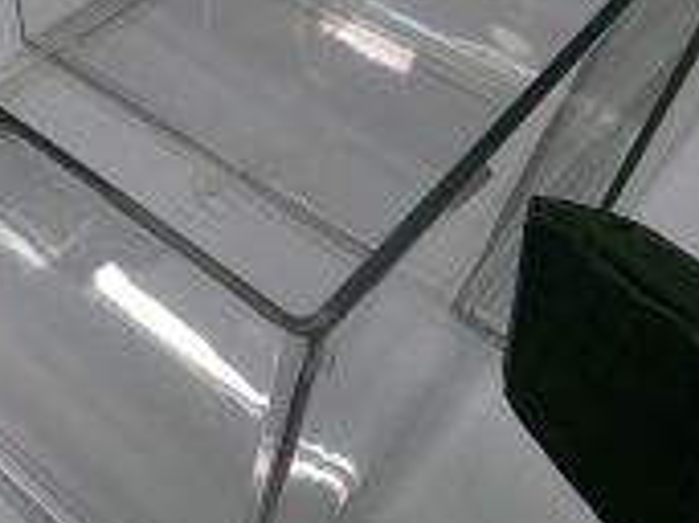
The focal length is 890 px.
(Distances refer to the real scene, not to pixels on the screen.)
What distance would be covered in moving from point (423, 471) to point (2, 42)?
0.521 ft

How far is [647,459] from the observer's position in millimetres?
84

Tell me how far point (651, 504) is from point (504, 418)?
10.8 cm

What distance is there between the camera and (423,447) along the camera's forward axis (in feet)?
0.599

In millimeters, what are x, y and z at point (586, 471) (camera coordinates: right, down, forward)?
(22, 20, 92)

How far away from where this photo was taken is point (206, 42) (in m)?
0.245

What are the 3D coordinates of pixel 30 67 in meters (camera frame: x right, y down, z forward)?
(-0.087, -0.053, 0.230)

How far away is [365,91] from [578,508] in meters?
0.118

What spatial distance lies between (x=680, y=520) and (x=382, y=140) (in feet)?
0.536

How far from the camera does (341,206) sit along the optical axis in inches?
8.57

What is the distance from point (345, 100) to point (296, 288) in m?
0.064

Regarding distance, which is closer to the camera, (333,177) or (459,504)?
(459,504)

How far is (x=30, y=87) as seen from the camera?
22.5cm

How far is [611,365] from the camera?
88mm

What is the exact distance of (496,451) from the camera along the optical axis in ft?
0.608

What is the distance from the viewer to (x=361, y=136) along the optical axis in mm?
233

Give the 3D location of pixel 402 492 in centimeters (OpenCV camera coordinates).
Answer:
(0.9, 4.4, 17.6)

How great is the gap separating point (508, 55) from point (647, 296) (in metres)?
0.191

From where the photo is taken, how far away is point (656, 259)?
0.295 feet
